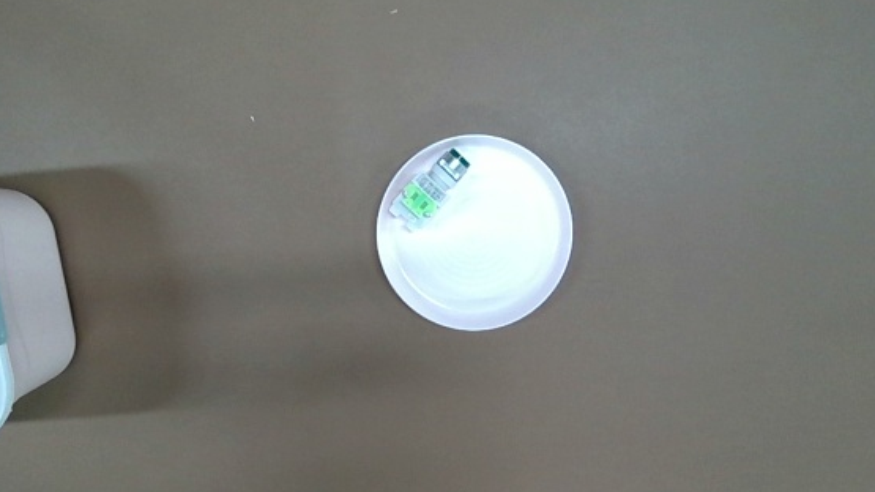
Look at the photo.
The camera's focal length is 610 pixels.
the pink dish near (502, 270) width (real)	19 centimetres
